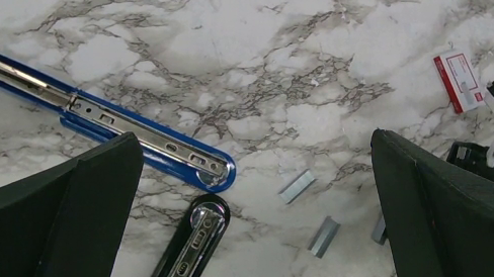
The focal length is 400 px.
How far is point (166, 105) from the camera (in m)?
0.35
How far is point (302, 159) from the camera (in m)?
0.38
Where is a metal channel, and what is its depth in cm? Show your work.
Location: (160, 143)
Edges: (71, 100), (226, 173)
Size in the image = sqrt((226 - 71)^2 + (173 - 100)^2) = 171 px
Real size ≈ 13.7 cm
Depth = focal length * real size / size in the image = 400 * 13.7 / 171 = 32.0 cm
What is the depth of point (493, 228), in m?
0.07
